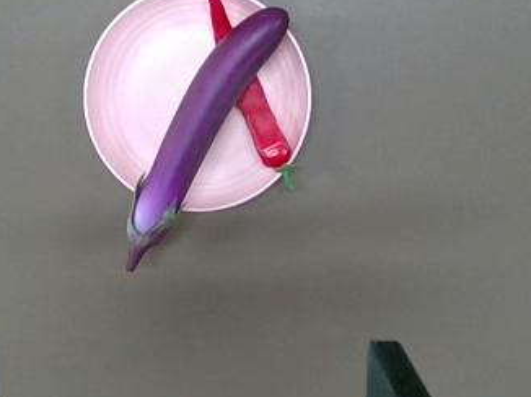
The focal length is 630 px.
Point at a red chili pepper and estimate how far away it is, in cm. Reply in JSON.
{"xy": [271, 142], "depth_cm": 53.0}
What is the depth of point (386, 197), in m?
0.566
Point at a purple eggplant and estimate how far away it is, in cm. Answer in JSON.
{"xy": [241, 52], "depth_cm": 51.4}
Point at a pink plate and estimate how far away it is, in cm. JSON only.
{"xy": [150, 51], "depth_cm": 56.5}
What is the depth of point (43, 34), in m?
0.577
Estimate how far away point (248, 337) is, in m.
0.582
